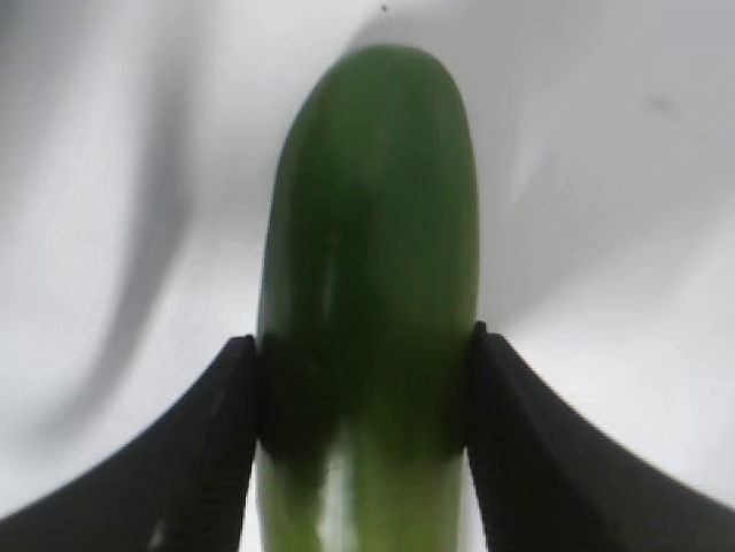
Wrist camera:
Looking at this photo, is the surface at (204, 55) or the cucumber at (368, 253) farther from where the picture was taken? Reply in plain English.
Of the surface at (204, 55) and the cucumber at (368, 253), the more remote from the camera is the surface at (204, 55).
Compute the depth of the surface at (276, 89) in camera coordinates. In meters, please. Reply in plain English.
In camera coordinates, the surface at (276, 89) has a depth of 0.132 m.
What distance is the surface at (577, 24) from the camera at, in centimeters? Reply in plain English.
In this image, the depth of the surface at (577, 24) is roughly 11.9 cm.
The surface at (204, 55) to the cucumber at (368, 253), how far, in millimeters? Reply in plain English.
Between the surface at (204, 55) and the cucumber at (368, 253), the distance is 69 mm.
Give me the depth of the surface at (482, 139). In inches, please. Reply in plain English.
The surface at (482, 139) has a depth from the camera of 5.1 in.
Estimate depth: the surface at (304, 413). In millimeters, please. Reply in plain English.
In camera coordinates, the surface at (304, 413) has a depth of 100 mm.
